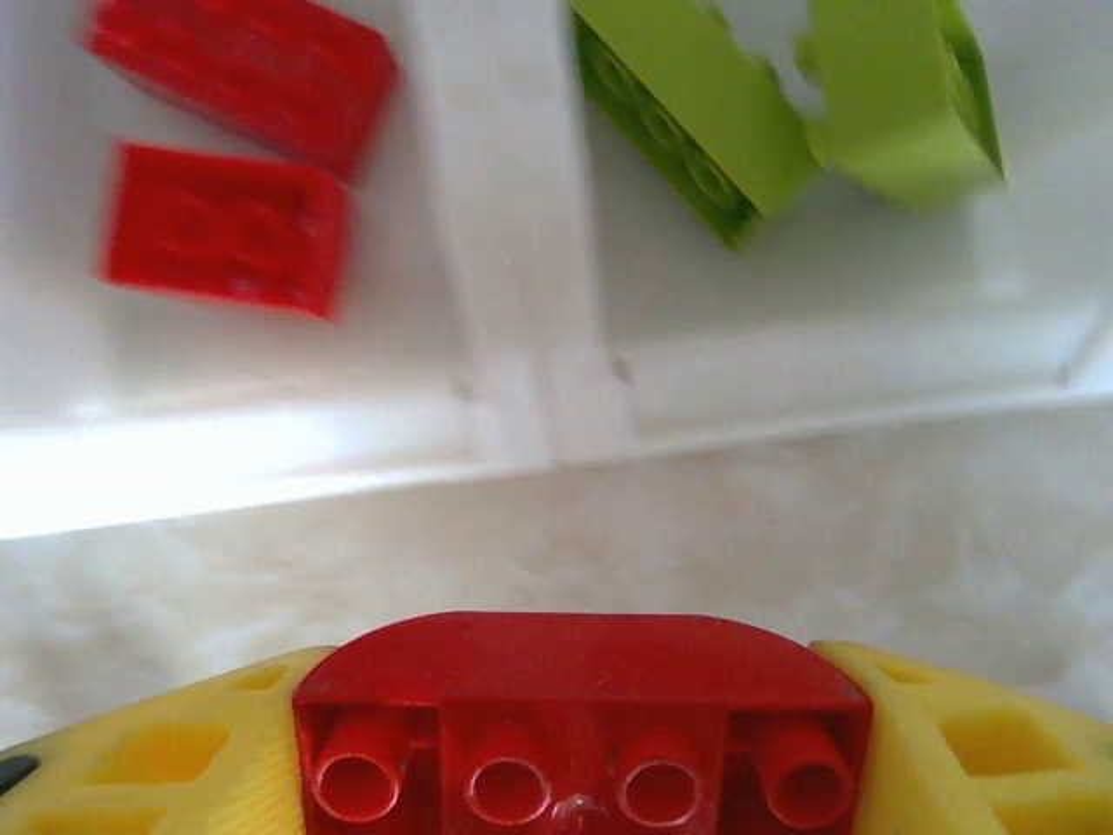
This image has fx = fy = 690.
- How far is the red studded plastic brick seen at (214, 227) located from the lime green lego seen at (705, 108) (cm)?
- Around 10.7 cm, point to point.
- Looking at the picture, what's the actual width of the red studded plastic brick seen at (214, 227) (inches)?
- I'd estimate 1.2 in.
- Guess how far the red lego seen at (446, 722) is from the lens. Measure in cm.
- I'd estimate 6.6 cm.
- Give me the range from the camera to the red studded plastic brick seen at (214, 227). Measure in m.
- It's about 0.149 m away.
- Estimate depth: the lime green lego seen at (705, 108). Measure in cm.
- The depth is 13.5 cm.
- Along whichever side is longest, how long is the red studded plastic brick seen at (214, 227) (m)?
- I'd say 0.048 m.
